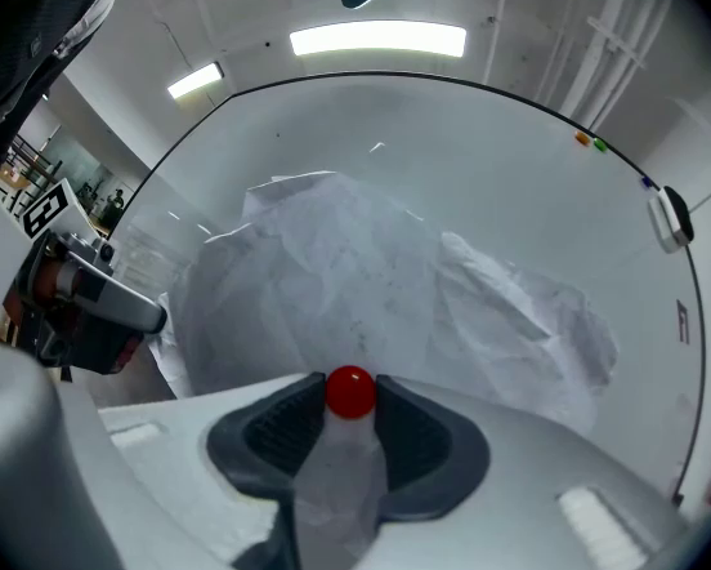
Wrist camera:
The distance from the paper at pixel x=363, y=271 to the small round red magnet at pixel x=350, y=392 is 7.7 cm.
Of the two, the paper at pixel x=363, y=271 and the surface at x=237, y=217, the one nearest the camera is the paper at pixel x=363, y=271.
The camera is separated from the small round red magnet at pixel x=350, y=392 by 11.1 cm.
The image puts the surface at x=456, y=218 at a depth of 13.6 cm.
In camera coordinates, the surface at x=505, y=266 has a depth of 11.5 cm.
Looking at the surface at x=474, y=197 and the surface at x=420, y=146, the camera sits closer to the surface at x=474, y=197.
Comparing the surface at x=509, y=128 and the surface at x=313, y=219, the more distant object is the surface at x=509, y=128.
